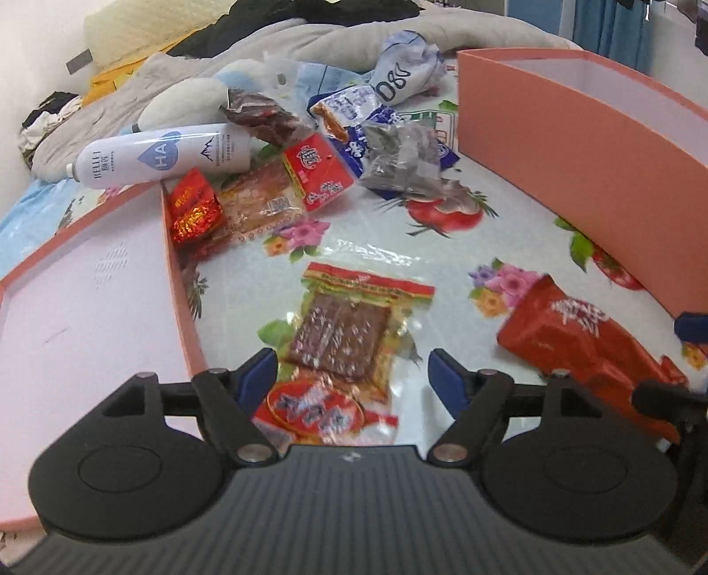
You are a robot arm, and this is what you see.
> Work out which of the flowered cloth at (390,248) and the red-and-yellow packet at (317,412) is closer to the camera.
the red-and-yellow packet
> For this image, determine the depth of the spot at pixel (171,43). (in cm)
119.4 cm
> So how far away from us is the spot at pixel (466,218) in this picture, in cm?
27.0 cm
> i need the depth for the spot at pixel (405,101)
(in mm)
439 mm
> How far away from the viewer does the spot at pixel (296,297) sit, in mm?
236 mm
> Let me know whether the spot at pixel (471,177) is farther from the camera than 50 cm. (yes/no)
no
